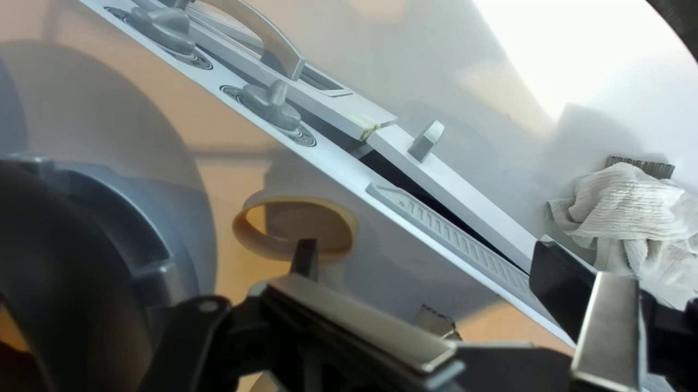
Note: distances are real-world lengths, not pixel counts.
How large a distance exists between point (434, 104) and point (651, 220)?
31.6cm

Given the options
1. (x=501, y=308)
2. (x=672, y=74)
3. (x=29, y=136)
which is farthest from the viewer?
(x=672, y=74)

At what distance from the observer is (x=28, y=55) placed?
0.182 m

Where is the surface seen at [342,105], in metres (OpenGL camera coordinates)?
(-0.006, 0.069, -0.297)

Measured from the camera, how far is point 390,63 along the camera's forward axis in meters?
0.582

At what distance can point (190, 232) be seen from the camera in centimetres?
18.7

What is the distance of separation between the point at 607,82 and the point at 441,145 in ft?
0.753

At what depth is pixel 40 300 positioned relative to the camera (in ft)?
0.340

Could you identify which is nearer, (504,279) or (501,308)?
(501,308)

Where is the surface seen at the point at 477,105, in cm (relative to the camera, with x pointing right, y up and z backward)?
(18.1, 13.3, -57.2)

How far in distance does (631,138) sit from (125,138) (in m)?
0.607

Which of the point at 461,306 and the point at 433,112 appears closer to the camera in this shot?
the point at 461,306

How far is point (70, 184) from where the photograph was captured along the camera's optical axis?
177 millimetres

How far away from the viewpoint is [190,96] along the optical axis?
0.172 metres

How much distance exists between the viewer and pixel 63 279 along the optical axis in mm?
113

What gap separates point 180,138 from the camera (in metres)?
0.177

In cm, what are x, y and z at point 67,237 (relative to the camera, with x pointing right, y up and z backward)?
(-8.8, -1.2, -12.4)

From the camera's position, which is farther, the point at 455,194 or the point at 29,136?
the point at 455,194

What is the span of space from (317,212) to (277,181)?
2.2 centimetres

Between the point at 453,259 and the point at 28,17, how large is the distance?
0.216 m

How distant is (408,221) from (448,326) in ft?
0.183

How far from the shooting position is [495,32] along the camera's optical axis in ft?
1.795

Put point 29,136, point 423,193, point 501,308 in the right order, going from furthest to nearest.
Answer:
point 423,193 > point 29,136 > point 501,308
